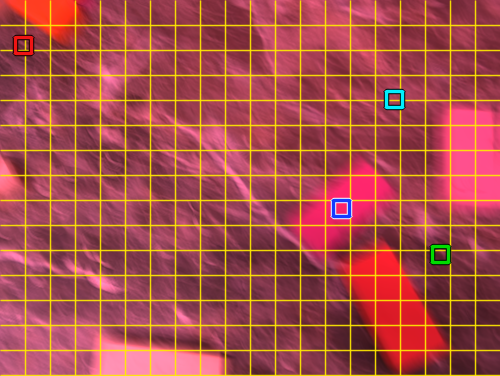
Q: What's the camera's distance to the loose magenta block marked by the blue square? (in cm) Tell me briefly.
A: 24.1 cm, roughly.
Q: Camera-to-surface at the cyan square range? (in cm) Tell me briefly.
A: Maybe 28.3 cm.
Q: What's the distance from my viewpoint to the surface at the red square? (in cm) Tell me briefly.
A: Maybe 29.6 cm.
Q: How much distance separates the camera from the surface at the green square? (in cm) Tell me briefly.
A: Around 24.8 cm.
